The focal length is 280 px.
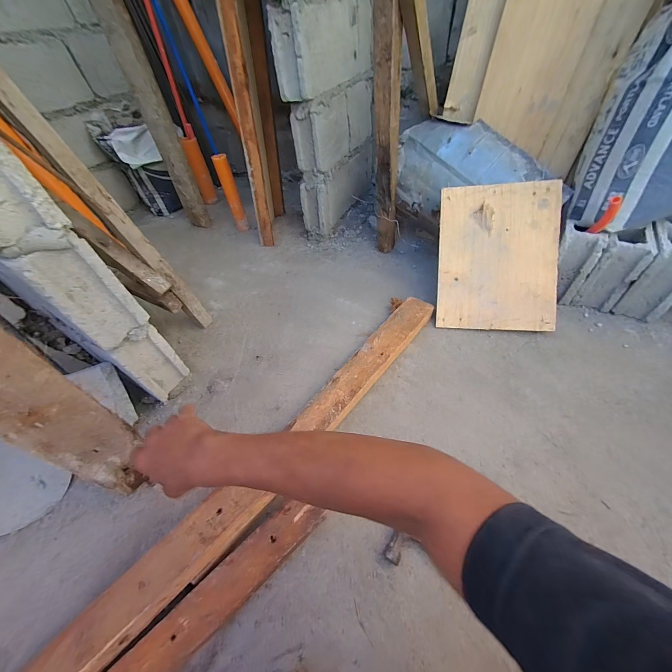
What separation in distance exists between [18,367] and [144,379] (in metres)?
0.27

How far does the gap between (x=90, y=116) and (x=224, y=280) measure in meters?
1.19

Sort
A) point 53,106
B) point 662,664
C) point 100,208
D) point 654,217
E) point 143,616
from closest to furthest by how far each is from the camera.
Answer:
point 662,664, point 143,616, point 100,208, point 654,217, point 53,106

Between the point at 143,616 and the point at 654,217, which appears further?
the point at 654,217

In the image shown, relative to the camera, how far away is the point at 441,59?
1.08m

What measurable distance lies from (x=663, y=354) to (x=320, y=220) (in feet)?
3.67

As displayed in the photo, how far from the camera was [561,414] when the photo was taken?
0.64 m

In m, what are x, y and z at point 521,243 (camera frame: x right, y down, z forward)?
(0.511, -0.254, 0.778)

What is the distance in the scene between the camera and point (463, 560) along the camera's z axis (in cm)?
17.7

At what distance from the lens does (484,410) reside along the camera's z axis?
656 mm

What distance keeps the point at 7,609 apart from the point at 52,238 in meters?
0.65

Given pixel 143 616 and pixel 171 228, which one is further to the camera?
pixel 171 228

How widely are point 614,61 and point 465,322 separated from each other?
719 millimetres

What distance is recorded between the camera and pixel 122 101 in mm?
1465

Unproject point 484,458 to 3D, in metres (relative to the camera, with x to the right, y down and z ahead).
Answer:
(0.310, 0.255, 0.590)

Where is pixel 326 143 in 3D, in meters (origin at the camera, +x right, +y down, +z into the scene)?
(-0.033, -0.689, 1.011)

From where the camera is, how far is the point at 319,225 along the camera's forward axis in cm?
115.5

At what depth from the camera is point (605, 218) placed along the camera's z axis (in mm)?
693

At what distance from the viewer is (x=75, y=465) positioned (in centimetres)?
47.1

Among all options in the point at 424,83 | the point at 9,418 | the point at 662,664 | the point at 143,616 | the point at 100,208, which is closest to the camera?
the point at 662,664

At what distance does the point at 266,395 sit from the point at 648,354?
984 millimetres

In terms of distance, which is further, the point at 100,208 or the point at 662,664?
the point at 100,208

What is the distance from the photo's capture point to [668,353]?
2.379 feet
